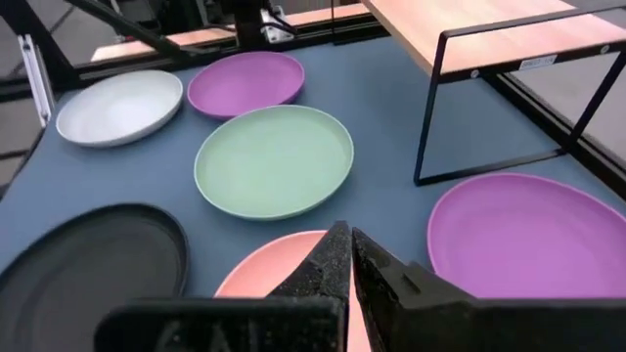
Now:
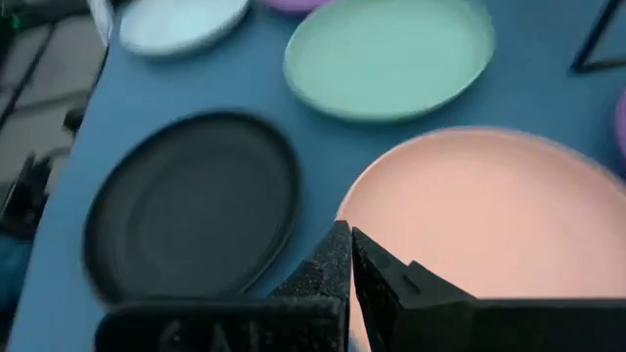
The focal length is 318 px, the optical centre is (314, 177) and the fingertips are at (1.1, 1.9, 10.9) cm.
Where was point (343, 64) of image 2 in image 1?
[245, 167]
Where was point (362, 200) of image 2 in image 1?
[242, 280]
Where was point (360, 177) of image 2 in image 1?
[243, 261]
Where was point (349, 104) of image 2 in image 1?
[244, 202]
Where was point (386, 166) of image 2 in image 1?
[266, 254]
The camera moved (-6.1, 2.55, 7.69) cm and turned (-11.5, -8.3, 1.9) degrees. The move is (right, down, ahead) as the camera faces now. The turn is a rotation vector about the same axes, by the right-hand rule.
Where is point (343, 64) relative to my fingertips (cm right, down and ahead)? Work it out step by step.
Same point in image 1: (245, 167)
Lens distortion: small
With the camera's turn undone = (245, 167) rotated by (11.5, 8.3, -1.9) degrees = (290, 104)
Parallax in x = 290 - 343 = -53 px
Pixels from centre = 290 - 314 = -24 px
Depth = (focal length · move right - pixels from centre · move ahead) / parallax = (318 · (-6.1) - (-24) · 7.69) / (-53) = (-1939.8 - (-184.56)) / (-53) = -1755.24 / (-53) = 33.1 cm
Right of the camera = (x - centre x) · depth / focal length = (343 - 314) · 33.1 / 318 = 3.0 cm
Down from the camera = (y - centre y) · depth / focal length = (64 - 177) · 33.1 / 318 = -11.8 cm
Offset = (right, down, depth) - fingertips = (3.0, -11.8, 33.1) - (1.1, 1.9, 10.9) = (1.9, -13.7, 22.2) cm
Between the fingers? no
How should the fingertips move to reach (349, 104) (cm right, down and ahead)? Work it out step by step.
Same point in image 1: (244, 202)
Lens distortion: small
With the camera's turn undone = (244, 202) rotated by (11.5, 8.3, -1.9) degrees = (291, 139)
Parallax in x = 291 - 349 = -58 px
Pixels from centre = 291 - 314 = -23 px
Depth = (focal length · move right - pixels from centre · move ahead) / parallax = (318 · (-6.1) - (-23) · 7.69) / (-58) = (-1939.8 - (-176.87)) / (-58) = -1762.93 / (-58) = 30.4 cm
Right of the camera = (x - centre x) · depth / focal length = (349 - 314) · 30.4 / 318 = 3.3 cm
Down from the camera = (y - centre y) · depth / focal length = (104 - 177) · 30.4 / 318 = -7.0 cm
Offset = (right, down, depth) - fingertips = (3.3, -7.0, 30.4) - (1.1, 1.9, 10.9) = (2.2, -8.9, 19.5) cm
Between the fingers? no
